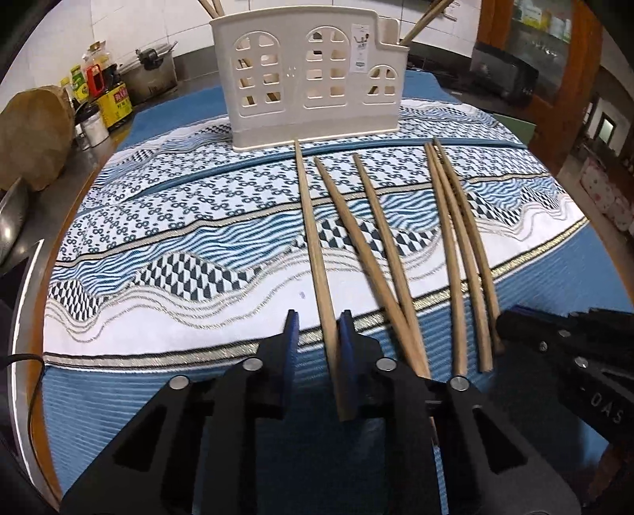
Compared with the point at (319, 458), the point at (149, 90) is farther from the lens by 16.4 in.
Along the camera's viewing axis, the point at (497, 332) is 4.5 in out.
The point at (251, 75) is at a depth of 6.5 in.
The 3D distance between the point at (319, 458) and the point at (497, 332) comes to 4.8 in.
